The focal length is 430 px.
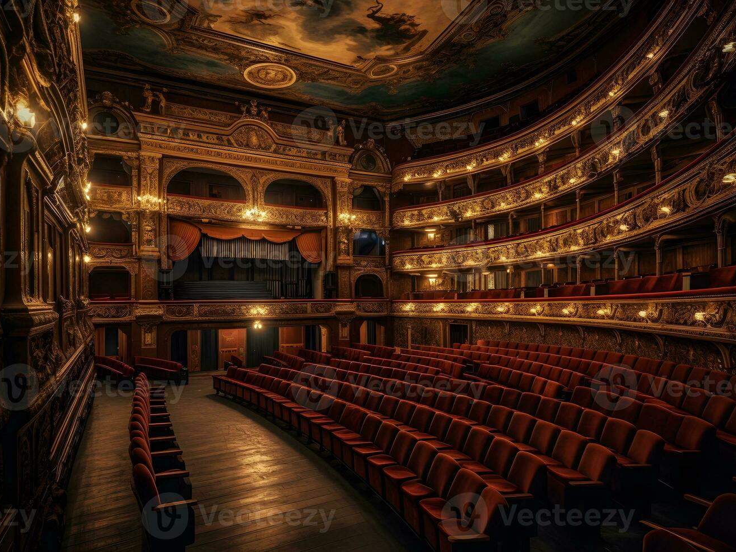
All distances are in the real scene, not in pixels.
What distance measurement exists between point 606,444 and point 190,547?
3.93 meters

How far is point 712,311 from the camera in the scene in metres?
5.92

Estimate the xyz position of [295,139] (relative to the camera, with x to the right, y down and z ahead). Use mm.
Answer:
(-2626, -4895, 15206)

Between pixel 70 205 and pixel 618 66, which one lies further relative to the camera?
pixel 618 66

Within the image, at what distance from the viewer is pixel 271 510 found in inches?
157

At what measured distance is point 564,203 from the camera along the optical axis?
13748mm

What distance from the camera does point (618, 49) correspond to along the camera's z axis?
1193 cm

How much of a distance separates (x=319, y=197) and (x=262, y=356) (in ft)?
21.9

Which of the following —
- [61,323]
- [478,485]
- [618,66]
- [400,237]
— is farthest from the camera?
[400,237]

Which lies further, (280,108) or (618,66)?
(280,108)

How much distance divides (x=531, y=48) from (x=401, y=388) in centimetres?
1177

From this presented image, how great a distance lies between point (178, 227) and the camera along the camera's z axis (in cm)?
1346

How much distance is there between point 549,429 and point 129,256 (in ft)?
40.9

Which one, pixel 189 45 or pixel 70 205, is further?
pixel 189 45

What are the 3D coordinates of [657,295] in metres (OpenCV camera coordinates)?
(4.71, 0.32, 7.10)

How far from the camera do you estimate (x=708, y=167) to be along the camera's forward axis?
6403 mm

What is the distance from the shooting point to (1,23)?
230 cm

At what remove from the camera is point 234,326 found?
44.7ft

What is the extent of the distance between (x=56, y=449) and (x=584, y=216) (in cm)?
1432

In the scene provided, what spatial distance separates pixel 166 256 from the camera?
13.0 m

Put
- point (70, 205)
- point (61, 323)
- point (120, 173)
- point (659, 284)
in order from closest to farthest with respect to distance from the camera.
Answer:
point (61, 323) < point (70, 205) < point (659, 284) < point (120, 173)

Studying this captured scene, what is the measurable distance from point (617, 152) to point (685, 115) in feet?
8.33

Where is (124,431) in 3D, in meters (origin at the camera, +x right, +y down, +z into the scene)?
(-3.80, 2.41, 6.49)
